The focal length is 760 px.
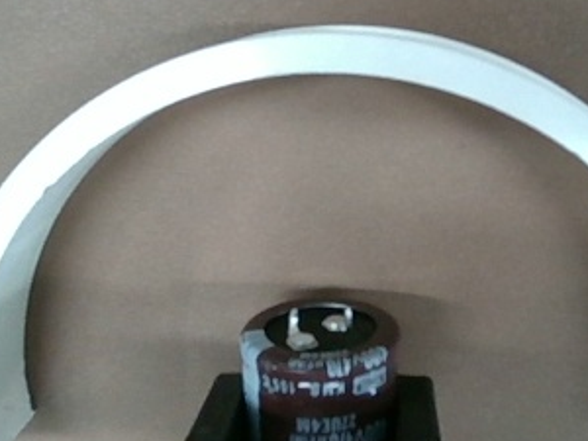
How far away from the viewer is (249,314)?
6.87 inches

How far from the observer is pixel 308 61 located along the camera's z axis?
0.133 metres

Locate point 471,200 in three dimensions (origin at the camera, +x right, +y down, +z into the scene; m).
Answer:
(0.037, -0.004, 0.157)

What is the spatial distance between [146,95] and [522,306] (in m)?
0.090

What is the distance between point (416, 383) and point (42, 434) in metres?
0.095

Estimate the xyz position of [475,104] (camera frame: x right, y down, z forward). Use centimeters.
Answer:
(3.7, -2.3, 15.0)

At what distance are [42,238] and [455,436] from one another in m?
0.102

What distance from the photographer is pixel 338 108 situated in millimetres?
155

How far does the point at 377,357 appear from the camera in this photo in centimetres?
14.4

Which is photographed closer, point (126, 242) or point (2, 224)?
point (2, 224)

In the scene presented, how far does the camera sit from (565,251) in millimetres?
157

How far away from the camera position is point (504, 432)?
6.80 inches

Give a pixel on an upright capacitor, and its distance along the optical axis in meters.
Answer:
(320, 436), 0.144 meters

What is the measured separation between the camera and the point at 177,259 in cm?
17.3

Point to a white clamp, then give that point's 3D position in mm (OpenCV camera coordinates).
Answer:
[345, 63], at (9, -27, 131)

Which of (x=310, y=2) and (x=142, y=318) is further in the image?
(x=142, y=318)

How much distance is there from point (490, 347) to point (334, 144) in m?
0.057

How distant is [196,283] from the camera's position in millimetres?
174
